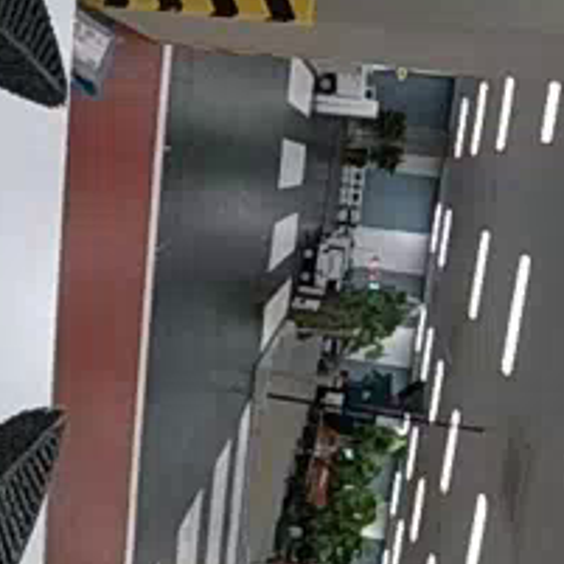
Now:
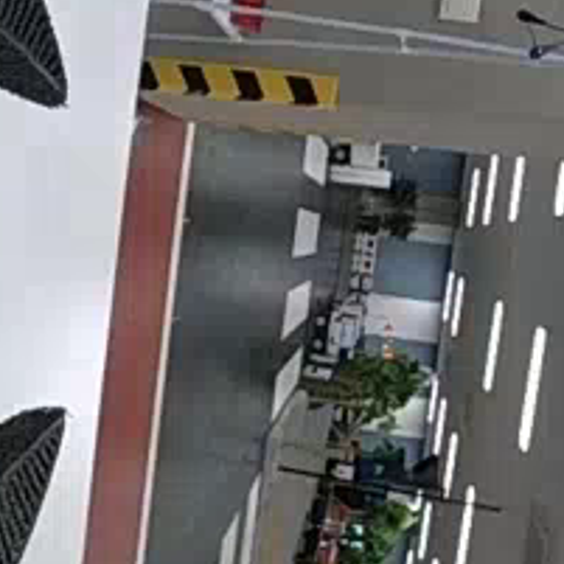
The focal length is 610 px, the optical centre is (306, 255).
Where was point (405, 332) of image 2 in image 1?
[393, 264]
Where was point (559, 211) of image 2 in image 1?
[547, 138]
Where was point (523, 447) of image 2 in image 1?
[506, 371]
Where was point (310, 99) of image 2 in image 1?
[286, 15]
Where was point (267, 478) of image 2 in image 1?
[257, 406]
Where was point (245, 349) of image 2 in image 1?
[233, 282]
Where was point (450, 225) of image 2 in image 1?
[438, 157]
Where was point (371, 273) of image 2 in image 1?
[359, 206]
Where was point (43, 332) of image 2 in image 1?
out of view
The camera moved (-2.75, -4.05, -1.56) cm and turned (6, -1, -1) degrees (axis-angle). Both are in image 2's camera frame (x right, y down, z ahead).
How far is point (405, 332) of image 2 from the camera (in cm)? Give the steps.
In image 1: (393, 264)
Lens distortion: small
With the camera's turn undone = (393, 264) rotated by (-6, 1, 1) degrees = (404, 330)
Parallax in y = 330 - 332 = -2 px, too small to triangulate
Estimated depth: about 1312.3 cm
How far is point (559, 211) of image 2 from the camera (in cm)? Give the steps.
In image 1: (547, 138)
Lens distortion: small
With the camera's turn undone = (547, 138) rotated by (-6, 1, 1) degrees = (557, 207)
Parallax in y = 207 - 211 = -4 px, too small to triangulate
Estimated depth: about 610.5 cm
